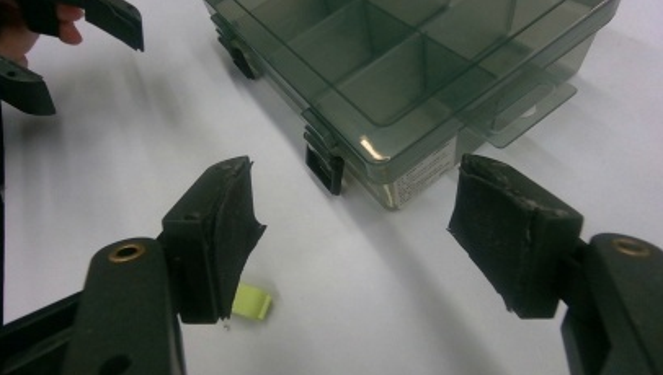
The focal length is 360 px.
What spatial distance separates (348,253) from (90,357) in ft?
0.405

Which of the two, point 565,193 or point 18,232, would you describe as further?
point 18,232

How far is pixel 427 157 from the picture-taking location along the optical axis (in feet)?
0.471

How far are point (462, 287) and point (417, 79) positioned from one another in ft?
0.298

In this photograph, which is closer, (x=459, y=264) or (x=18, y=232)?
(x=459, y=264)

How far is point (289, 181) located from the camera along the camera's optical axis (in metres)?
0.195

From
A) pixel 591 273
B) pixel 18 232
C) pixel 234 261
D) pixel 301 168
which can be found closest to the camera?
pixel 591 273

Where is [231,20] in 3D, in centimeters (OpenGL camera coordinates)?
(-6.0, 10.0, -21.1)

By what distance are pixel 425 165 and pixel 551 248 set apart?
86 mm

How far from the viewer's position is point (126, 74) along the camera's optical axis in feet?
0.972

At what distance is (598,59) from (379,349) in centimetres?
18.5

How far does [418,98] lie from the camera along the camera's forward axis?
0.146 m

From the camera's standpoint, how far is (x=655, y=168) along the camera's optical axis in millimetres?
150

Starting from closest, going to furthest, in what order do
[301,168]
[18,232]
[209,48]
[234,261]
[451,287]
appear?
[234,261], [451,287], [301,168], [18,232], [209,48]

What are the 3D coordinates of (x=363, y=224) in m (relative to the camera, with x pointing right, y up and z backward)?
(0.015, -0.018, -0.171)

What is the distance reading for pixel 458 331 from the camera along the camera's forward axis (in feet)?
0.450

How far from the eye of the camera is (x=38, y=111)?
174mm

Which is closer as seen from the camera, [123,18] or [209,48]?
[123,18]

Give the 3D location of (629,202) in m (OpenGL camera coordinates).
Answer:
(0.123, -0.006, -0.146)

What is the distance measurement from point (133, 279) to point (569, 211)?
0.277 feet

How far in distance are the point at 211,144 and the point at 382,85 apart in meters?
0.123

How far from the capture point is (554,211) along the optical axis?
0.231 ft

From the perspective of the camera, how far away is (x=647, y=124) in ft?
0.530
